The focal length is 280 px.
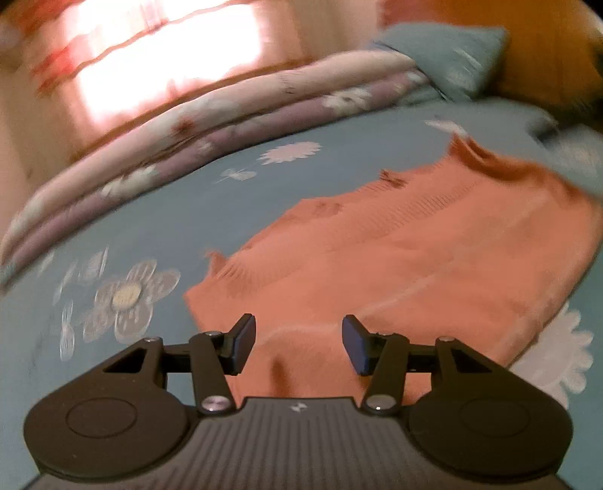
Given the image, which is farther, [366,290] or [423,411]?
[366,290]

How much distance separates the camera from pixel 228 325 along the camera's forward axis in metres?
0.233

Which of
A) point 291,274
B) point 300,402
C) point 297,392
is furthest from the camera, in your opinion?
point 291,274

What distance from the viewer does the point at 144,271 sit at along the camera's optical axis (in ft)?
1.248

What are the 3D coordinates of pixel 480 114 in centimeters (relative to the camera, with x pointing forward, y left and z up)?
(61.9, -52.7, 41.1)

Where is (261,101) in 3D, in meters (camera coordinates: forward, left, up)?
(0.721, 0.109, 0.445)

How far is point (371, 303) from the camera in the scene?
217 millimetres

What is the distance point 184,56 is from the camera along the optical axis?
155.9cm

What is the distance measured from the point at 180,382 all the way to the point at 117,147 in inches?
29.65

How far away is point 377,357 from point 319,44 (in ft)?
8.299

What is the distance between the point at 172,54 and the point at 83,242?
1.749 meters

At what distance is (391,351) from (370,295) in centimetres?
13.7

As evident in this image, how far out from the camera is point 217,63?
1.692 m

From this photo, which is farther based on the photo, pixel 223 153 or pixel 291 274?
pixel 223 153

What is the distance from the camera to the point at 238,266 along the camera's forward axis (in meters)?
0.298

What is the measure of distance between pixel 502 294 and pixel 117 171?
903 mm

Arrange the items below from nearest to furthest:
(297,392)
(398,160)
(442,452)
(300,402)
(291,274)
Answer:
(442,452) → (300,402) → (297,392) → (291,274) → (398,160)

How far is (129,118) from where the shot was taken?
165.9cm

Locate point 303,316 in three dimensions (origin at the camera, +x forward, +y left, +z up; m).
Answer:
(0.222, -0.003, -0.048)

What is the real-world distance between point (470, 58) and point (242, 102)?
790 mm

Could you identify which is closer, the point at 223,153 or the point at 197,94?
the point at 223,153

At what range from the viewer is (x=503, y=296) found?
0.193 metres

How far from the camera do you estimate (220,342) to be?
10.7cm
